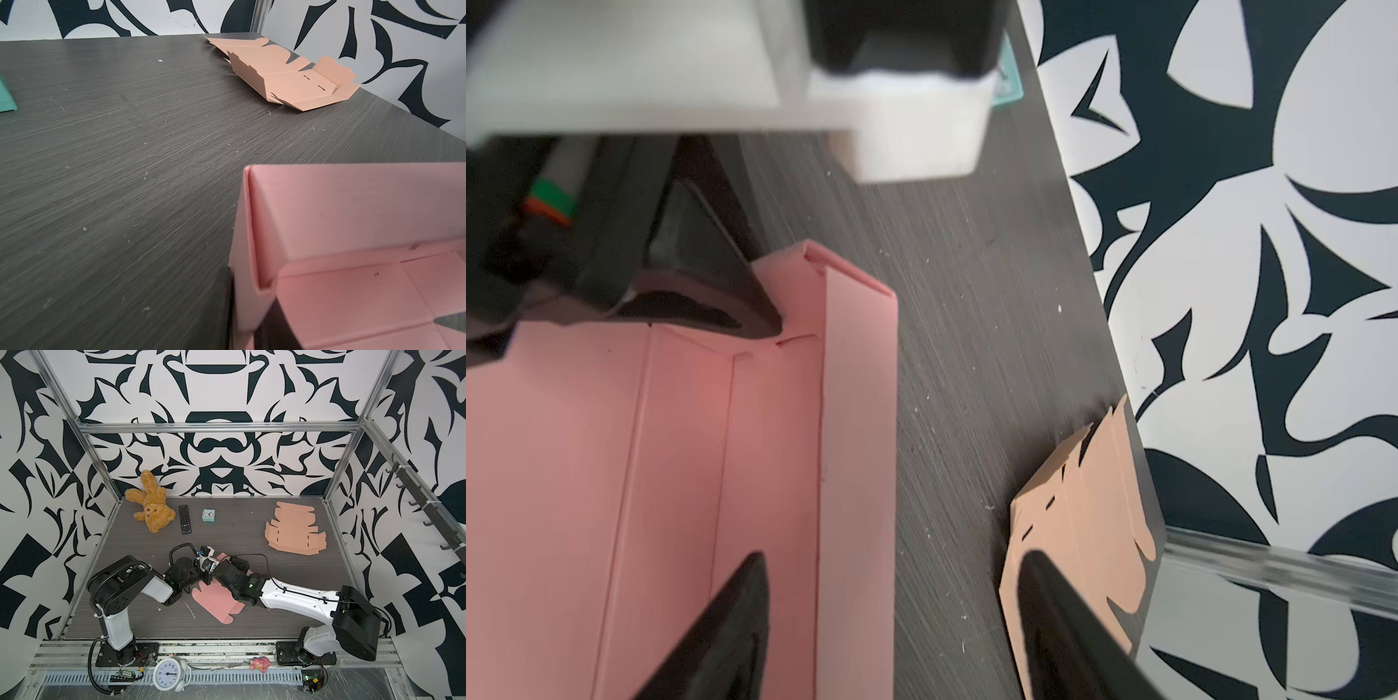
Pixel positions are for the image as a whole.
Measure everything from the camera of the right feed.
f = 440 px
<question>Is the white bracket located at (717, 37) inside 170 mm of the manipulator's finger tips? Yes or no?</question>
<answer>yes</answer>
